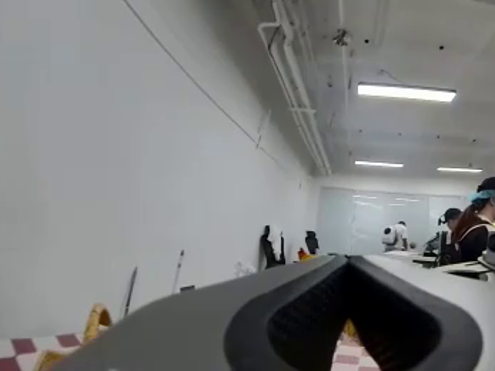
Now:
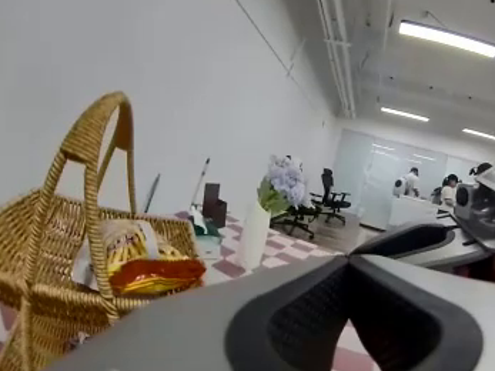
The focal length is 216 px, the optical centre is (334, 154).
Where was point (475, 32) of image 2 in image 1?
[429, 82]
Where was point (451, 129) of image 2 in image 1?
[426, 170]
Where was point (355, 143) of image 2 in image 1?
[336, 198]
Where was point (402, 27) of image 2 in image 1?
[360, 89]
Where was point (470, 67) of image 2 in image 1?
[431, 110]
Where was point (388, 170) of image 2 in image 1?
[373, 220]
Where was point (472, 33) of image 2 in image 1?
[428, 80]
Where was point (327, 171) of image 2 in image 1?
[310, 234]
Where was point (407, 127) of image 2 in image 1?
[384, 175]
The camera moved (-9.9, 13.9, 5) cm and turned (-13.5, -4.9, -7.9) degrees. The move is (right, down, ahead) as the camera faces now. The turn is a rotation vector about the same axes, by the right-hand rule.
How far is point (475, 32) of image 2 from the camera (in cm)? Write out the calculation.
In image 1: (429, 82)
Lens distortion: too large to triangulate
Estimated depth ≈ 239.4 cm
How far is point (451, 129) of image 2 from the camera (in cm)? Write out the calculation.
In image 1: (426, 170)
Lens distortion: too large to triangulate
Estimated depth ≈ 447.3 cm
